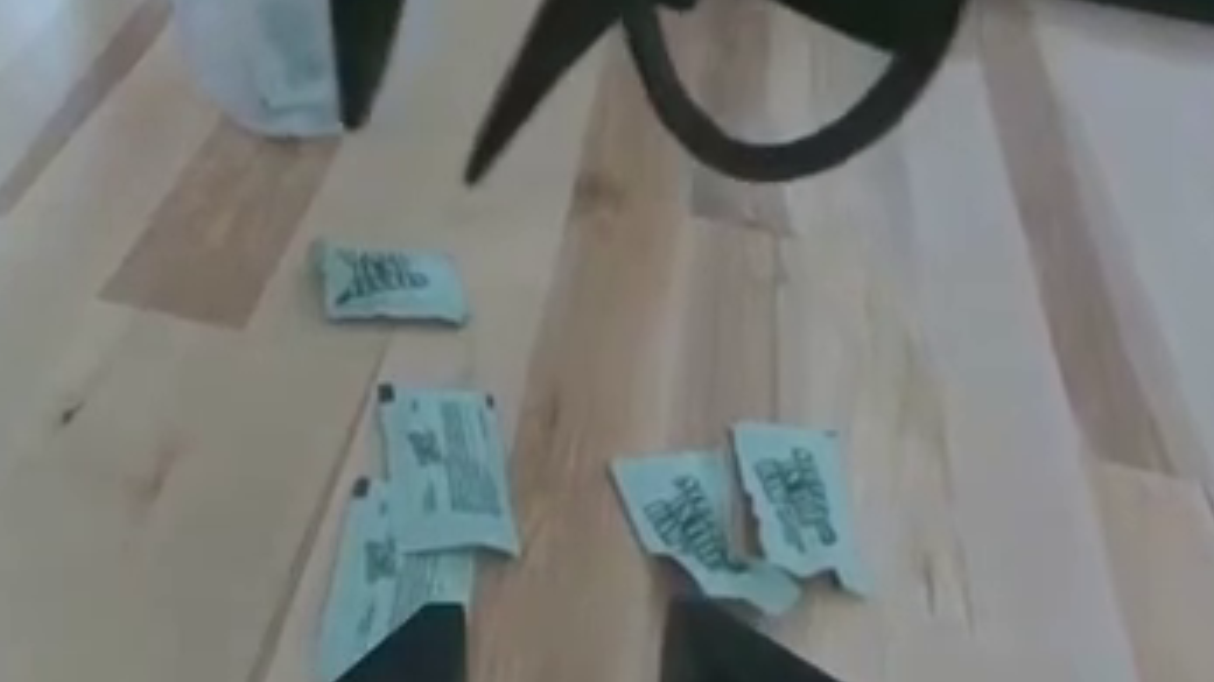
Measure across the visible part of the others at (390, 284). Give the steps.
Physical size ≈ 4.6 cm
Opposite edges: (318, 280), (462, 289)
Apparent size = sqrt((462 - 318)^2 + (289 - 280)^2) = 144 px
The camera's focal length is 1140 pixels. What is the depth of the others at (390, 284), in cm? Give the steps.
Distance = focal length * physical size / apparent size = 1140 * 4.6 / 144 = 36.4 cm
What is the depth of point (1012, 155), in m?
0.480
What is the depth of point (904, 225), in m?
0.433
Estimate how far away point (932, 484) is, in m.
0.337
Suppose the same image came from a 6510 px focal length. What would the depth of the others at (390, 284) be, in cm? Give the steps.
Distance = focal length * physical size / apparent size = 6510 * 4.6 / 144 = 208.0 cm
